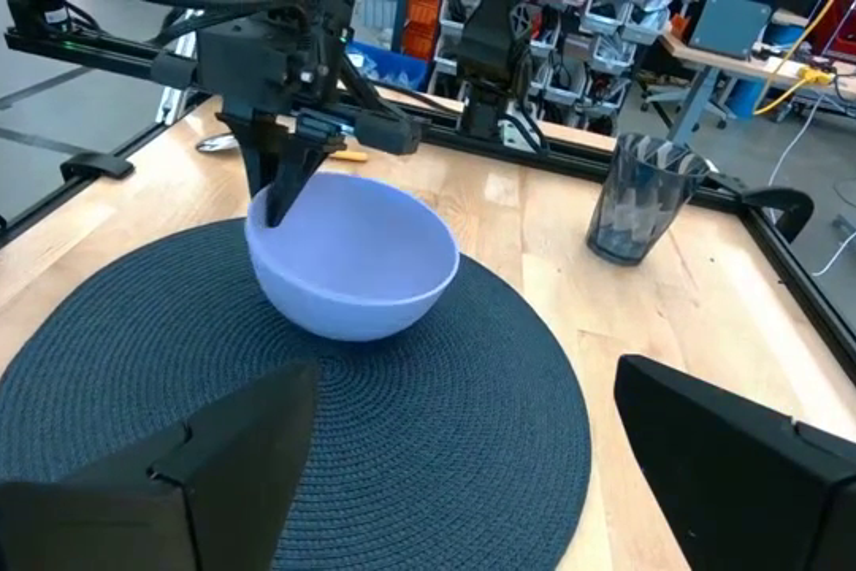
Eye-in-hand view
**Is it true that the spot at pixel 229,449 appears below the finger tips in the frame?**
Yes

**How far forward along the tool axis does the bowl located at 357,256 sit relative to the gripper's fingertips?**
About 31.0 cm

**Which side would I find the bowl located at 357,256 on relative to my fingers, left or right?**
Left

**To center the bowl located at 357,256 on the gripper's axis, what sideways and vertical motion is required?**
5.8 cm left, 6.8 cm down

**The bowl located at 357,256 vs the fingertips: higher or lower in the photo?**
Higher

